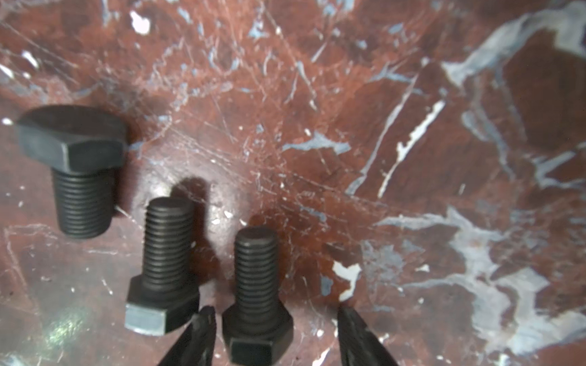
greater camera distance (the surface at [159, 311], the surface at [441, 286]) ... surface at [441, 286]
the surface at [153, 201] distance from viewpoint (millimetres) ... 73
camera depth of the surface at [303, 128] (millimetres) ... 77
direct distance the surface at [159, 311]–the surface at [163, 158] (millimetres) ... 48
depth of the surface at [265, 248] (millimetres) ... 74
